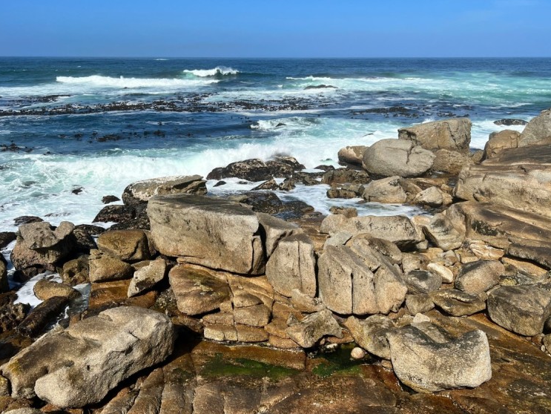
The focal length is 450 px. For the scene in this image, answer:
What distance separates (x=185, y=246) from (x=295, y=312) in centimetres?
274

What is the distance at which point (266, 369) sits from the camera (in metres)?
6.96

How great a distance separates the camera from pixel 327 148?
904 inches

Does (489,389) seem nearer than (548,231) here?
Yes

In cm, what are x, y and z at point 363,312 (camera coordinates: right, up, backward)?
(158, -189, -811)

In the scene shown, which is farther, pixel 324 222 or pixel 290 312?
pixel 324 222

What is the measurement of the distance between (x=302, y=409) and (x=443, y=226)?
6.33m

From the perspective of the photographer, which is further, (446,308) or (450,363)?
(446,308)

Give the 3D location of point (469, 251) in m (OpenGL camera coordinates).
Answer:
(4.51, -1.03, -10.54)

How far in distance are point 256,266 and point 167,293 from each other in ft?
6.10

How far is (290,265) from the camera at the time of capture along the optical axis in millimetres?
8632

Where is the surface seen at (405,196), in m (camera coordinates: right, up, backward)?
(4.42, 0.37, -15.39)

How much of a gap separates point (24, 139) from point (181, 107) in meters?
14.2

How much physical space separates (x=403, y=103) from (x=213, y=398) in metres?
38.6

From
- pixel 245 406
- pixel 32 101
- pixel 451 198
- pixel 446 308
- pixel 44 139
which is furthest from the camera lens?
pixel 32 101

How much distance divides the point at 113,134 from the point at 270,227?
772 inches

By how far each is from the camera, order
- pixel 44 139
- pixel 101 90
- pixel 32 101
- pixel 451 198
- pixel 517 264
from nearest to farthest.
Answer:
pixel 517 264
pixel 451 198
pixel 44 139
pixel 32 101
pixel 101 90

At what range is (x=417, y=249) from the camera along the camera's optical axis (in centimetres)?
1058

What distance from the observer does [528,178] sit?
12.7 meters

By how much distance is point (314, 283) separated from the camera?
8.54 metres

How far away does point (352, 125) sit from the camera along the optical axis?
29.3 m

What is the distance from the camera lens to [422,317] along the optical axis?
315 inches

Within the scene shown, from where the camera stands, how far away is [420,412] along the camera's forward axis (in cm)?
609
